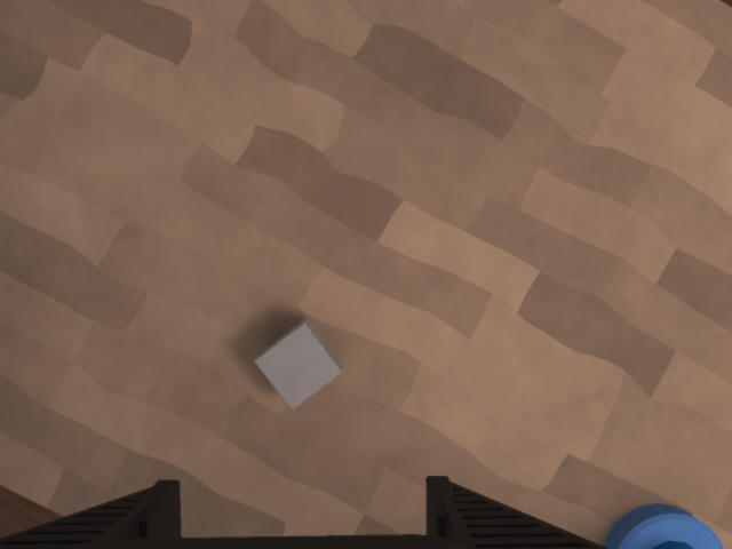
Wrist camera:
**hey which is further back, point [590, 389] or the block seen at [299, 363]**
point [590, 389]

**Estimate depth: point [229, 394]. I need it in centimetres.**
39.5 cm

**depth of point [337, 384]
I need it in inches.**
15.7 in

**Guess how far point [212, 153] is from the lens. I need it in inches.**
15.4 in

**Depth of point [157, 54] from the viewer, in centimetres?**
38.8 cm

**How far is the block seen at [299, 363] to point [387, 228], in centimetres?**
11.9 cm

